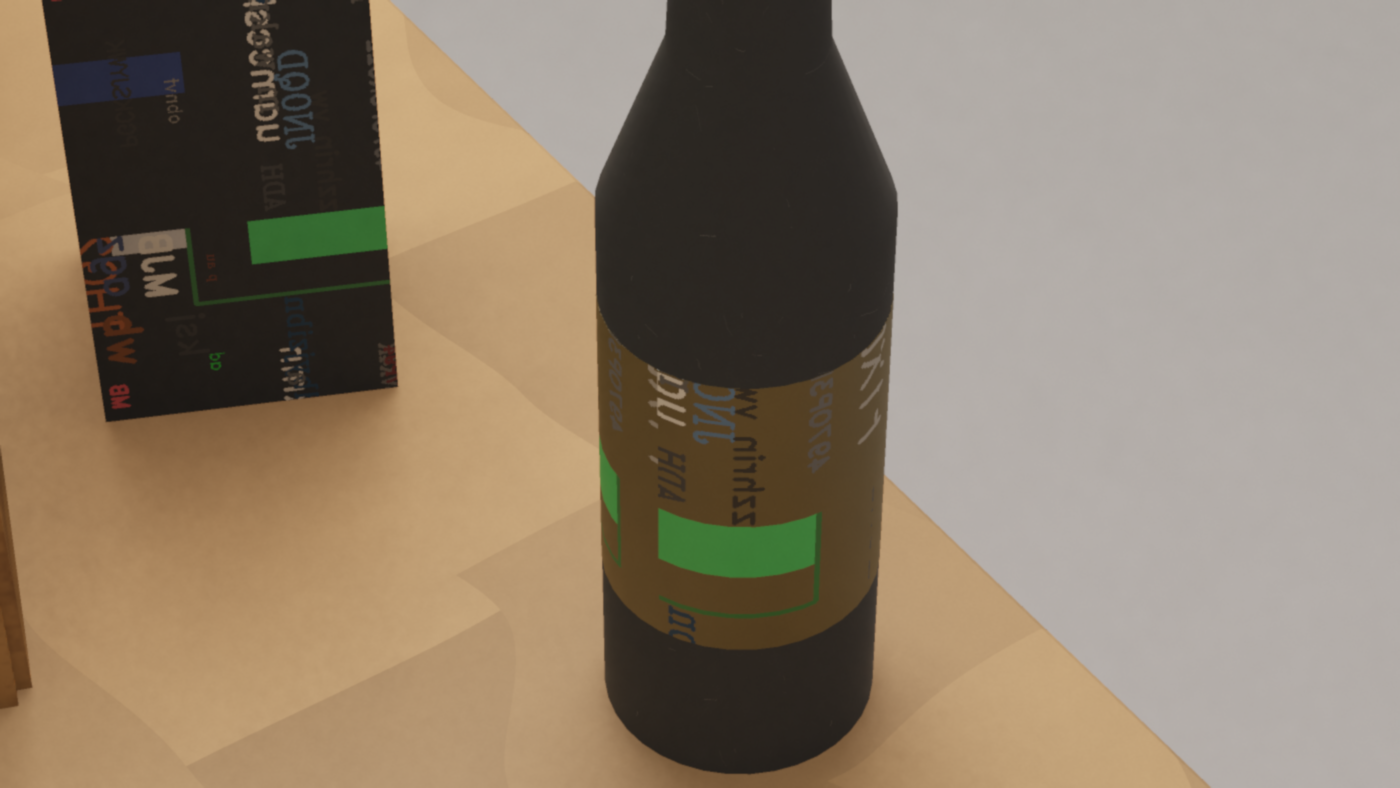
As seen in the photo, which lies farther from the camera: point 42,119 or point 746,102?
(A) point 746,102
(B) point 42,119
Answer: (B) point 42,119
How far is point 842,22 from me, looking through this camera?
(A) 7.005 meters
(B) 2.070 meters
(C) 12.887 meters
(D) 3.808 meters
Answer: (B) 2.070 meters
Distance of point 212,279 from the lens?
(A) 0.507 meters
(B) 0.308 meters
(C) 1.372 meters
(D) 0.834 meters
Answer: (D) 0.834 meters
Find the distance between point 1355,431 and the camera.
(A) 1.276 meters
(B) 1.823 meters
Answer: (B) 1.823 meters
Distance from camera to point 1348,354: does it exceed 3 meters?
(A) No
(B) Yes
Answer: (A) No
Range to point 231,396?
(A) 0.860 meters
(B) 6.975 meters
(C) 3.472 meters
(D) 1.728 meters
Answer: (A) 0.860 meters
